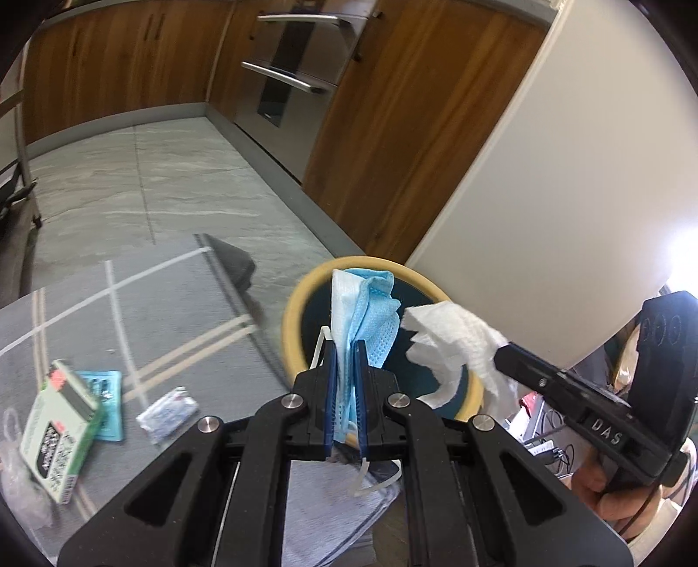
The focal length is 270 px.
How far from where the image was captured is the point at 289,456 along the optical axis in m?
0.065

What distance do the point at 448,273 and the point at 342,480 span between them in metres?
0.318

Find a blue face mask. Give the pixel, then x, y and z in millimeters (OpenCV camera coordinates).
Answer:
(371, 314), at (12, 14, 128)

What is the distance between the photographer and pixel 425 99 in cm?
40.7

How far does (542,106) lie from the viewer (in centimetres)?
20.5

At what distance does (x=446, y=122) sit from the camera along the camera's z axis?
0.400m

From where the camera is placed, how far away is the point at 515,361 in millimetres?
142

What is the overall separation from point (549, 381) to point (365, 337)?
0.116m

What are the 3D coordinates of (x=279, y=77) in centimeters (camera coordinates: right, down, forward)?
(-19.5, -61.6, 60.1)

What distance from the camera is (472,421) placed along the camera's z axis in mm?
64

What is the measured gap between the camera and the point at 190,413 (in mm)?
189

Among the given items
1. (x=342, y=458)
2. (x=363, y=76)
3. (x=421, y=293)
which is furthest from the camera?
(x=363, y=76)

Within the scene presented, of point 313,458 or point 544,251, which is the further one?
point 544,251

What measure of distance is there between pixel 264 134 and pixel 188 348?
2.762 feet

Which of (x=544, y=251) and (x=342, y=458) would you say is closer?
(x=342, y=458)

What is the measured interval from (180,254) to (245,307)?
0.118 meters

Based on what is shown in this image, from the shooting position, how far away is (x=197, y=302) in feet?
0.875

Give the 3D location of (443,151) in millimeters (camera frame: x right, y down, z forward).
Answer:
(181, -247, 427)

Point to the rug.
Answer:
[131, 305]
